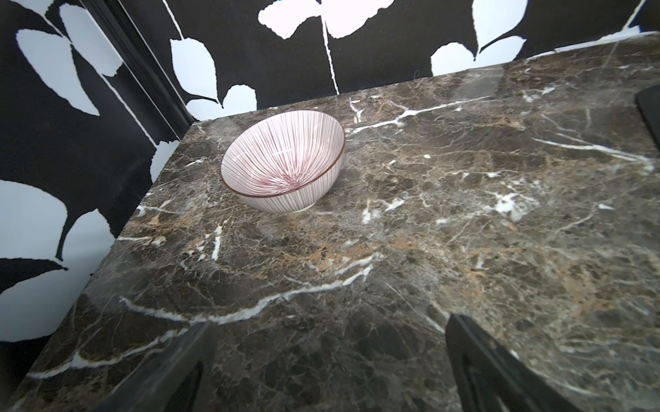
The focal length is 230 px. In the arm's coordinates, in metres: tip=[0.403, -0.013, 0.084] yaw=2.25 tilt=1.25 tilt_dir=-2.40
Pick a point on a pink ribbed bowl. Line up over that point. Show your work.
Pink ribbed bowl: at (280, 165)
Where the gripper would land: (346, 370)
Offset right in the picture: about -0.059 m
Offset up in the picture: about 0.176 m
Picture right, in the arm's axes = (cos(yaw), sin(yaw)) = (cos(2.25), sin(2.25)) = (-0.628, 0.778)
Picture up, in the arm's axes = (-sin(yaw), cos(yaw)) = (-0.778, -0.628)
Move = offset right * picture right + offset up * picture up = -0.059 * (-0.628, 0.778) + 0.176 * (-0.778, -0.628) = (-0.100, -0.156) m
New position = tip + move = (0.403, -0.013) + (-0.100, -0.156) = (0.303, -0.169) m
Length of the move = sqrt((-0.100)^2 + (-0.156)^2) = 0.185 m
Lined up before moving (within 0.02 m)? 0.185 >= 0.02, so no
